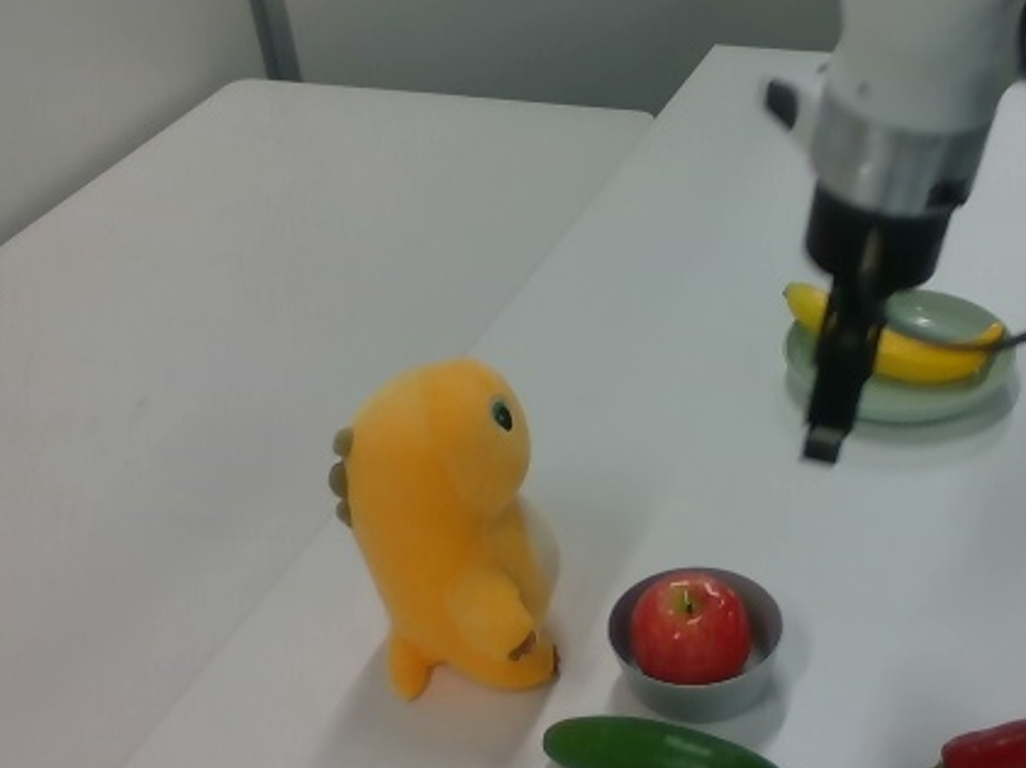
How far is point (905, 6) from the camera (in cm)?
68.0
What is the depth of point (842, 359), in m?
0.786
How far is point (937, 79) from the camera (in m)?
0.703
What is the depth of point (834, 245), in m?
0.785
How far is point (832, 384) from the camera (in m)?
0.795
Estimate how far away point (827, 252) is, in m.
0.791
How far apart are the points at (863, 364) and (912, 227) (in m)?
0.075
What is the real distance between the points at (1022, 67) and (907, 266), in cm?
11.5
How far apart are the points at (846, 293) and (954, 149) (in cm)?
10.2
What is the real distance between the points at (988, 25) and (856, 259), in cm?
14.4
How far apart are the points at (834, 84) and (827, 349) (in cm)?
13.7
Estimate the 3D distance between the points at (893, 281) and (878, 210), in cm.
3.9
